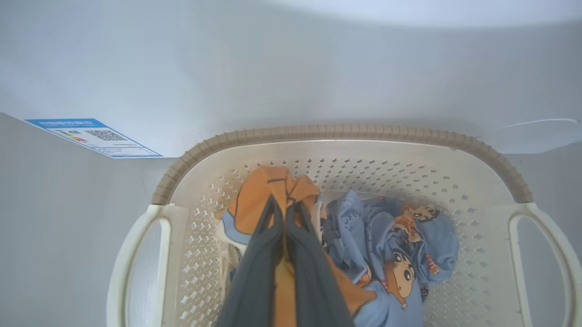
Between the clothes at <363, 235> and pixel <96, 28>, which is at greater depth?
The more distant is the clothes at <363, 235>.
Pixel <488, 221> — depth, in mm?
186 millimeters.
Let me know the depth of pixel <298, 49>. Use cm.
Estimated at 10.8 centimeters.
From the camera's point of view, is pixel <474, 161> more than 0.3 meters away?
No.
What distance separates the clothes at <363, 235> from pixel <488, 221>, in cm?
Close to 10.5 centimeters.
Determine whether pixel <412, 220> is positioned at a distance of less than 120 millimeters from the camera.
No.
